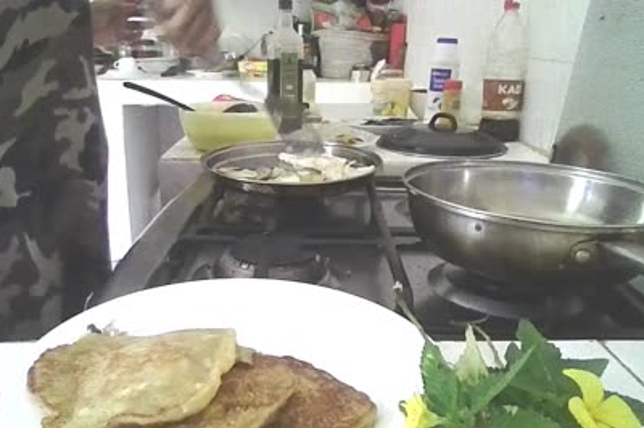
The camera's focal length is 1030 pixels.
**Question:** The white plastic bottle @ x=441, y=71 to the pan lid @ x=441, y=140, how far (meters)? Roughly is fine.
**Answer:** Going straight from the white plastic bottle @ x=441, y=71 to the pan lid @ x=441, y=140 covers 0.3m.

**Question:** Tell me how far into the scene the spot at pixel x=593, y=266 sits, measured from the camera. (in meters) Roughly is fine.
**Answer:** The spot at pixel x=593, y=266 appears at a camera distance of 1.3m.

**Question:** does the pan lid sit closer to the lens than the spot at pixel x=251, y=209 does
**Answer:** nope

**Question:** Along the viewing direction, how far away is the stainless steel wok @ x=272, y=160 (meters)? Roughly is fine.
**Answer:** From where the picture was taken, the stainless steel wok @ x=272, y=160 is about 1.9m away.

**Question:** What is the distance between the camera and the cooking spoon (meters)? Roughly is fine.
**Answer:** Along the camera's viewing axis, the cooking spoon is 2.1m out.

